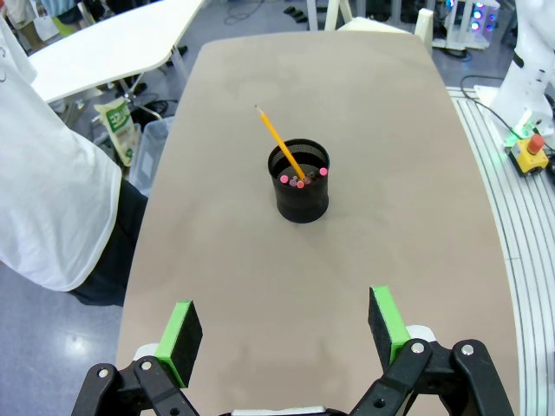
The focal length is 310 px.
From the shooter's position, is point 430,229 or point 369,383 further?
point 430,229

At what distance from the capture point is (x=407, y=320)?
0.390 m

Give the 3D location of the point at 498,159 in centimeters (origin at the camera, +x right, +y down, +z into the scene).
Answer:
(54.6, -14.1, 64.6)

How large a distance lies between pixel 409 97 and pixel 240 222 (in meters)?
0.432

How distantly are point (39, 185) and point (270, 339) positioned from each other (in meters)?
0.492

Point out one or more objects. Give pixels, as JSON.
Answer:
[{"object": "thin yellow-orange pencil", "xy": [279, 143]}]

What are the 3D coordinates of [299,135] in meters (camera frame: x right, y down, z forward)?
(0.037, -0.147, 0.567)

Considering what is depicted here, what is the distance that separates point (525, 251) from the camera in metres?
0.528

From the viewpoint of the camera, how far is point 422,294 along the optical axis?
15.90 inches

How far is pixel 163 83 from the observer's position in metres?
2.351

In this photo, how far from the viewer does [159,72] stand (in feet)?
8.033

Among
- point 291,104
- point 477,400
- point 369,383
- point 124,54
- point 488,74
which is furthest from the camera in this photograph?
point 488,74

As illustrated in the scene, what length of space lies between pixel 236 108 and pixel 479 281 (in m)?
0.554

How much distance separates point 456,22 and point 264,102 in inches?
104.21

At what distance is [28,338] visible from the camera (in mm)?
1399

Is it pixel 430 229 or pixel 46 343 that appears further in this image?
pixel 46 343

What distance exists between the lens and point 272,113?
1.990 ft

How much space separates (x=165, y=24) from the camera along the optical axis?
0.916m
